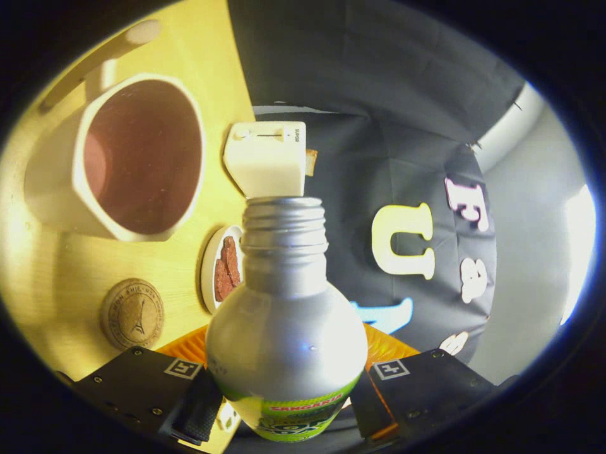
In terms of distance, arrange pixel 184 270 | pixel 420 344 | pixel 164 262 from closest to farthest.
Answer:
1. pixel 164 262
2. pixel 184 270
3. pixel 420 344

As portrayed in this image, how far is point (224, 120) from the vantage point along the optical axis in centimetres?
34.6

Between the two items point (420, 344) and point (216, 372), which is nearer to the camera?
point (216, 372)

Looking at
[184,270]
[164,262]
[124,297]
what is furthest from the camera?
[184,270]

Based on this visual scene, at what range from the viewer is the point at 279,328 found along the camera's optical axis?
0.06 metres

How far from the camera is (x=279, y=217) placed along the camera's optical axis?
2.85 inches

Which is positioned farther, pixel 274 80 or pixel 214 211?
pixel 274 80

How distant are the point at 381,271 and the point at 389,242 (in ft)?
0.41

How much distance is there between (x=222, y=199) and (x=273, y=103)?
72.3cm

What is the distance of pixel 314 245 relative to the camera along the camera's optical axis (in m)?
0.08

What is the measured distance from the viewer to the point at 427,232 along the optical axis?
2.488 ft

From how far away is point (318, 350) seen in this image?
0.06 m

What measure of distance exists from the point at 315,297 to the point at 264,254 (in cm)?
2.8

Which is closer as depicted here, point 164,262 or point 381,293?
point 164,262

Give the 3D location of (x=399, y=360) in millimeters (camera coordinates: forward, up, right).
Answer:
(66, -67, 45)

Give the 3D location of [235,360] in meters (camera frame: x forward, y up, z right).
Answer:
(0.059, -0.057, -0.024)

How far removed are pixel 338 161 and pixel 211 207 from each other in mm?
614

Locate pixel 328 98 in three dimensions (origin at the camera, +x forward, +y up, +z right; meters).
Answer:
(0.763, 0.668, 0.127)

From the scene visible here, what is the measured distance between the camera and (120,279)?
0.12 meters

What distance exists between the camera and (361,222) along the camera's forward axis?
0.73 meters

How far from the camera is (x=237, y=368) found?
0.06 m

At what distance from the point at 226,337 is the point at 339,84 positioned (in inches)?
39.18

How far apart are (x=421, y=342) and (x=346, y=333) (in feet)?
2.98
